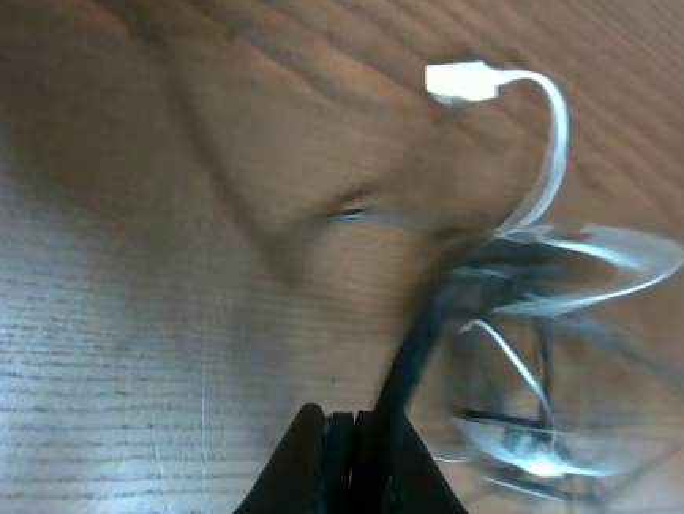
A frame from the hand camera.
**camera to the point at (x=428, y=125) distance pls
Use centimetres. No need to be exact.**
24 centimetres

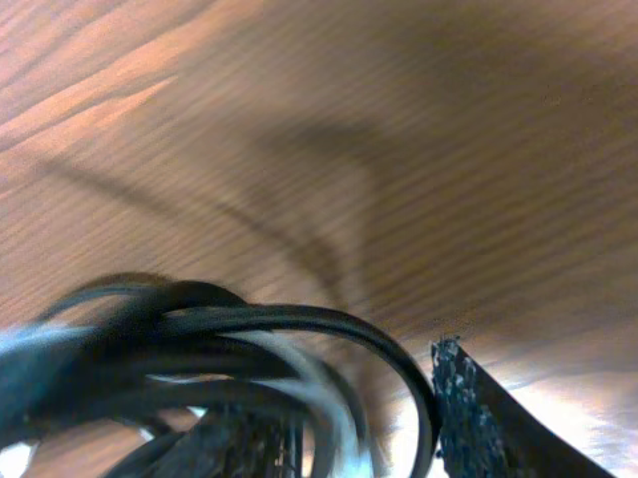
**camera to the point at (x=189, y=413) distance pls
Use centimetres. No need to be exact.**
18 centimetres

